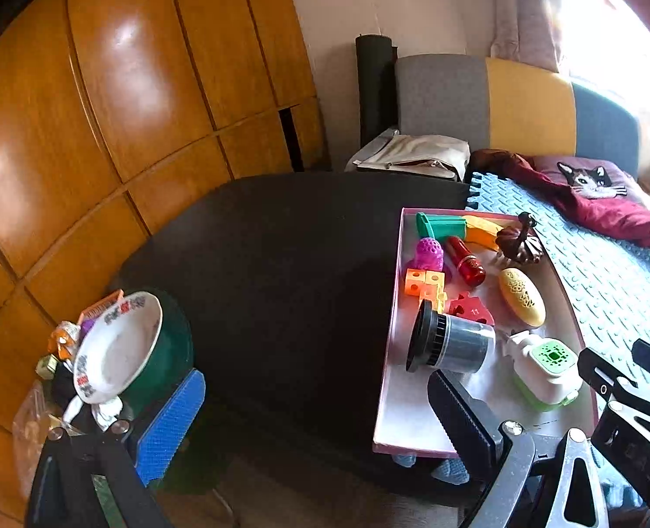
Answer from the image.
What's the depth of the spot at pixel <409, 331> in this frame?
about 23.5 centimetres
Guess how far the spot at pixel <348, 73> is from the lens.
about 115.3 centimetres
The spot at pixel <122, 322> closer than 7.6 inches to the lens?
no
